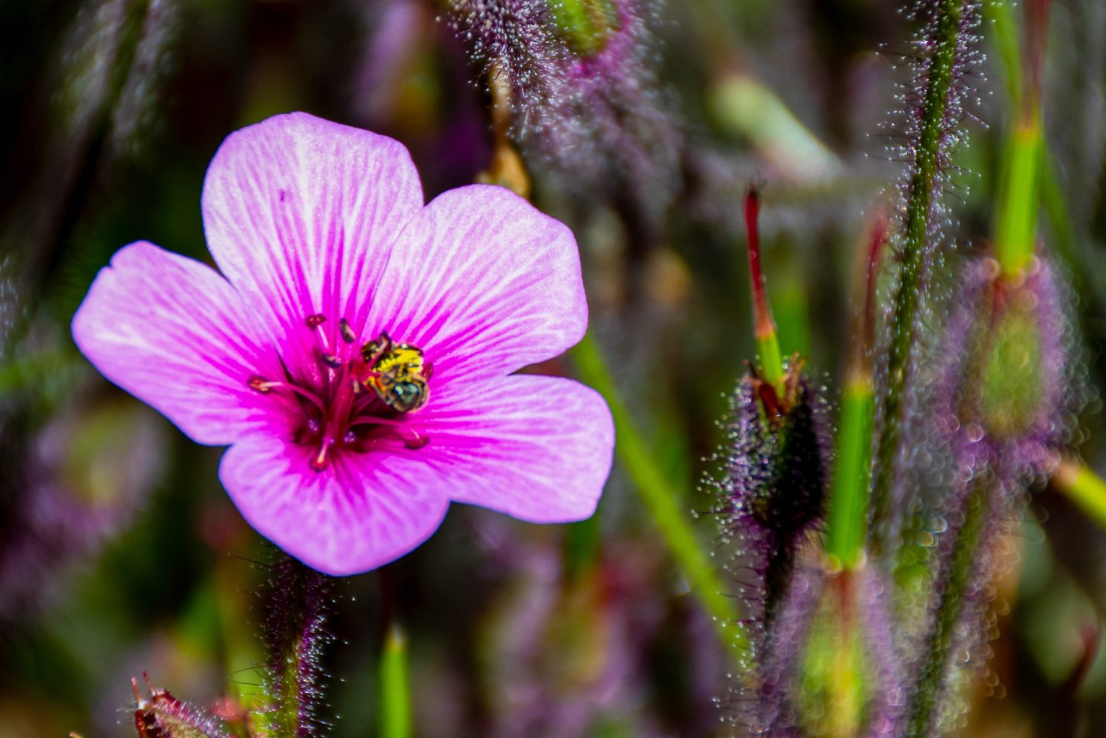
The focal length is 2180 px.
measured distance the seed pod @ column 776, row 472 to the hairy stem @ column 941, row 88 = 1 in
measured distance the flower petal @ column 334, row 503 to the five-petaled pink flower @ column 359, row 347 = 1 in
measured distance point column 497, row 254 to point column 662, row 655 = 2 in
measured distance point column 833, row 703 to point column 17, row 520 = 3 in
